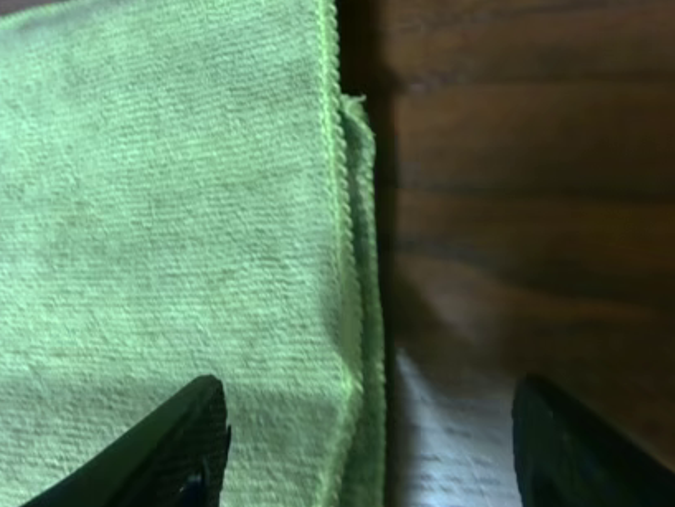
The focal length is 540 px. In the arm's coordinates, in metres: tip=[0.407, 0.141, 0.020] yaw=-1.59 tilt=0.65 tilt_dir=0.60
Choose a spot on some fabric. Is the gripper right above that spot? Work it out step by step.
Fabric: at (109, 227)
Spot straight below the gripper: (415, 382)
Gap right in the picture: about -0.087 m
Gap up in the picture: about 0.036 m
Picture right, in the arm's axes = (cos(yaw), sin(yaw)) = (cos(-1.59), sin(-1.59)) = (-0.019, -1.000)
Picture up, in the arm's axes = (-sin(yaw), cos(yaw)) = (1.000, -0.019)
Move = gap right * picture right + gap up * picture up = -0.087 * (-0.019, -1.000) + 0.036 * (1.000, -0.019) = (0.038, 0.086) m
New position = tip + move = (0.407, 0.141) + (0.038, 0.086) = (0.445, 0.227) m
Length of the move = sqrt(0.038^2 + 0.086^2) = 0.094 m
Lined up (within 0.02 m)? 0.094 >= 0.02, so no
